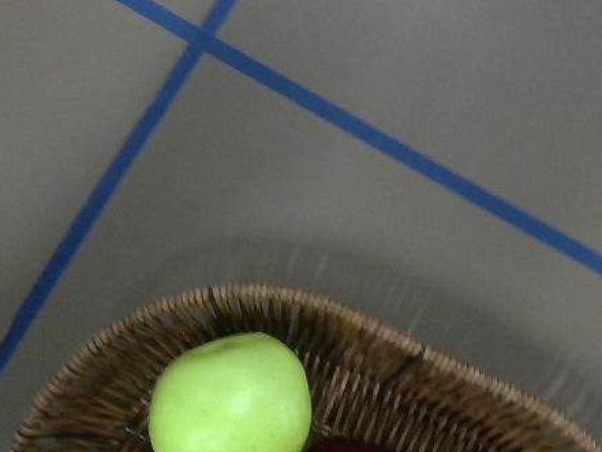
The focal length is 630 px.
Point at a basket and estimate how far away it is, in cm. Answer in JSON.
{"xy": [387, 391], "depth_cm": 31.9}
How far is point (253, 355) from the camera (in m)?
0.277
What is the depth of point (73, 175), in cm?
33.8
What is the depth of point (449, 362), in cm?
29.1
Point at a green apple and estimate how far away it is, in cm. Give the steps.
Position in the image: (231, 404)
Edge pixels: (152, 401), (310, 401)
Span in pixels = 310 - 152 = 158 px
Physical span ~ 6.9 cm
Depth = focal length * physical span / span in pixels = 630 * 6.9 / 158 = 27.5 cm
